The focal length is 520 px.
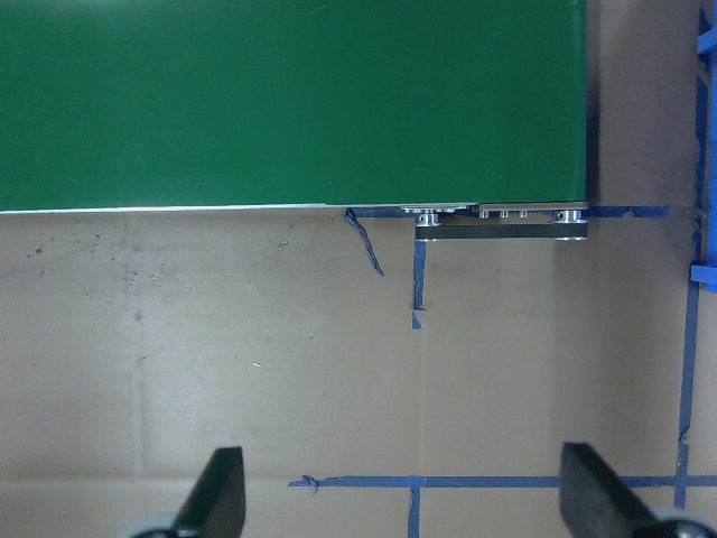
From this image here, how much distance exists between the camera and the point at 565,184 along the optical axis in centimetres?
37.3

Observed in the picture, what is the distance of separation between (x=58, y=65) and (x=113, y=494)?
363mm

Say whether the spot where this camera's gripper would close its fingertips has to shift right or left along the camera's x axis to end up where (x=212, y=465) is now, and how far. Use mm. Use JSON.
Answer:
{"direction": "left", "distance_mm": 50}

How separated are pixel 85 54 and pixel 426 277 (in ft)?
1.02

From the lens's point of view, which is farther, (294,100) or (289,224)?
(289,224)

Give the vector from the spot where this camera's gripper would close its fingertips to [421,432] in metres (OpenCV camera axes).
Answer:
(0.042, 0.087, 0.302)

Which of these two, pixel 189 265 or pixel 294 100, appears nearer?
pixel 294 100

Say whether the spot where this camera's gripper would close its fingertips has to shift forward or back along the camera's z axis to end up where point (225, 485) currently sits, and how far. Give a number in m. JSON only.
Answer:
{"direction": "back", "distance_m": 0.033}

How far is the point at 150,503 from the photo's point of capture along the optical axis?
18.45 inches

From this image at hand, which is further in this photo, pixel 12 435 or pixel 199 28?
pixel 12 435

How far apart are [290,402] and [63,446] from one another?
0.21 metres

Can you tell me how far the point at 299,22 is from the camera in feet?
1.21

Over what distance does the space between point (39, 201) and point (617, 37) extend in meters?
0.47

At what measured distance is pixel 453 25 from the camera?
368 millimetres

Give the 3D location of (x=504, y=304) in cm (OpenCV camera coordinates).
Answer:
(12.5, 3.1, 45.3)

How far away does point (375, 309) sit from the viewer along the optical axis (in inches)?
17.86

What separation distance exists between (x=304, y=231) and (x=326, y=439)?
0.19m

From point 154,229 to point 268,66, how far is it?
0.18 m

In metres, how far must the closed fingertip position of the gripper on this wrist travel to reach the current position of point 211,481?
0.06

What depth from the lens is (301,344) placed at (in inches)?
17.98

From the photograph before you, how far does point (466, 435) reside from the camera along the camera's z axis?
46.2 cm

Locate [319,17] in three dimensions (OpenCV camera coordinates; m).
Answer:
(-0.029, -0.178, 0.368)

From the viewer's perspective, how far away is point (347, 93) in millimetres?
372

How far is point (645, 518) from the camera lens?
110 millimetres

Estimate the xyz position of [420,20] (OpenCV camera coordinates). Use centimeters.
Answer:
(4.2, -17.5, 36.7)
